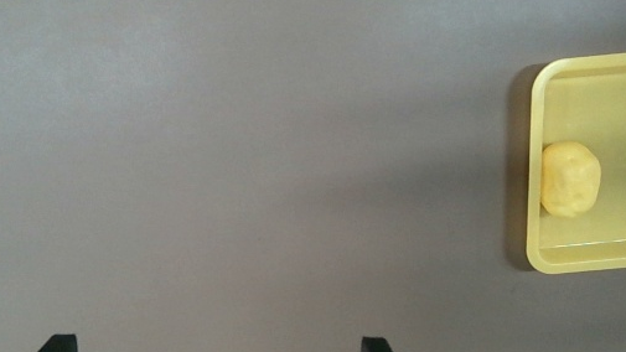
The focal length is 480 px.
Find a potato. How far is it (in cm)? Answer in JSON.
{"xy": [569, 177], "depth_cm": 55.4}
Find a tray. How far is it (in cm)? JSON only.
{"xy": [536, 150], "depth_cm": 56.7}
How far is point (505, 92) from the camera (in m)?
0.565
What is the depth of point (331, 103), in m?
0.568
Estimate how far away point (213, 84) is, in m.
0.564
